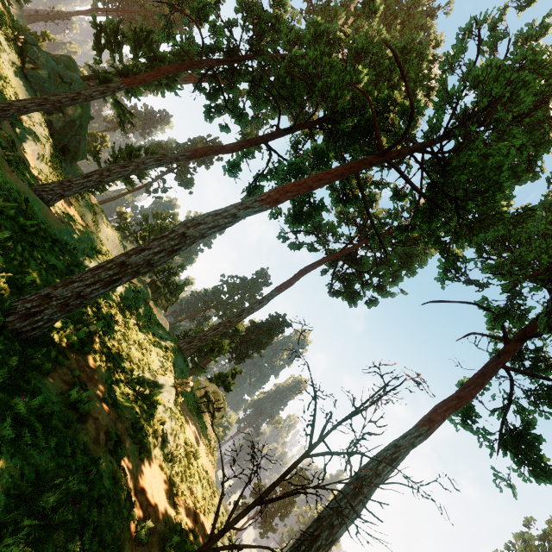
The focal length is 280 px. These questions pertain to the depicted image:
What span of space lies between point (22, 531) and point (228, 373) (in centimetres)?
2614

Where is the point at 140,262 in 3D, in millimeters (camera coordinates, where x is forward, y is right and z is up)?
(7512, -3697, 364)

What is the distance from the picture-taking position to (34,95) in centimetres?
1792

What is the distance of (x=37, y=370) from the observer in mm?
6105

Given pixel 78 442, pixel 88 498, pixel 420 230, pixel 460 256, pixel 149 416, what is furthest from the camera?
pixel 420 230

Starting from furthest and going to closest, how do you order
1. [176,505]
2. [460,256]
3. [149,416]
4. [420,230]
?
1. [420,230]
2. [460,256]
3. [149,416]
4. [176,505]

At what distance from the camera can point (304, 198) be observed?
15.4 meters

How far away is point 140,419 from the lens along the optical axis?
903 cm

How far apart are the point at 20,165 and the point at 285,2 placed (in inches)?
613

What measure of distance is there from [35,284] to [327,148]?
16646 mm

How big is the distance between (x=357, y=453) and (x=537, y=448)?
1020 cm

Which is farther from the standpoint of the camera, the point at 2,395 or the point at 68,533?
the point at 2,395

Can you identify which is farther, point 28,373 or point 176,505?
point 176,505

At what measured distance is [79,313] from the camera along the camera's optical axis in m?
9.74

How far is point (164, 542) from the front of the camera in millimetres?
7168

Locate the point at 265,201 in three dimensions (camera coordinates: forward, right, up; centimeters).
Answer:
(962, -38, 260)

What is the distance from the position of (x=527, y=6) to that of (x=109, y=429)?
21081 millimetres

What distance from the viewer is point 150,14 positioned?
52.8 meters

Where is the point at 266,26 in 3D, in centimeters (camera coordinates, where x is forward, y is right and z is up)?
(1575, -57, 1425)

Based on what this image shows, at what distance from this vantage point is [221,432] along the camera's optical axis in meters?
71.1

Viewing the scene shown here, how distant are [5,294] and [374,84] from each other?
83.2 feet

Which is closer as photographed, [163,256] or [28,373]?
[28,373]

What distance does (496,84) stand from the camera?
8.77 meters
